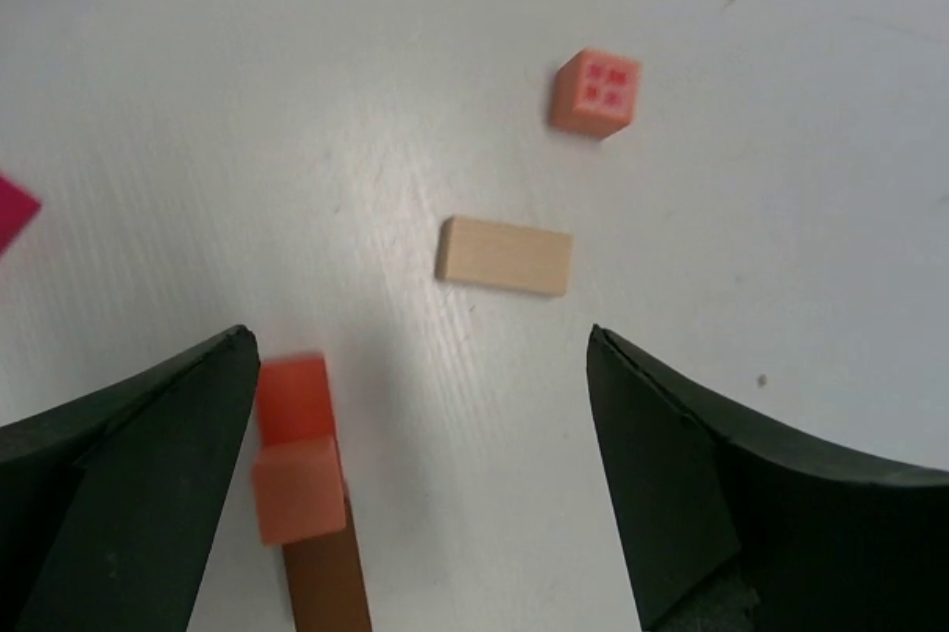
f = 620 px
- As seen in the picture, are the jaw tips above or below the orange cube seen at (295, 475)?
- above
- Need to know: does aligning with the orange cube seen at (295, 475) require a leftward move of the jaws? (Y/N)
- Y
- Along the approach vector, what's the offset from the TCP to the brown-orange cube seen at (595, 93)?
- 16 centimeters
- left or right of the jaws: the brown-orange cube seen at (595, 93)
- right
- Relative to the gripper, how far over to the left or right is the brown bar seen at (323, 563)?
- left by 4 centimeters
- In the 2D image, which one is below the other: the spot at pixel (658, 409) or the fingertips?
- the spot at pixel (658, 409)
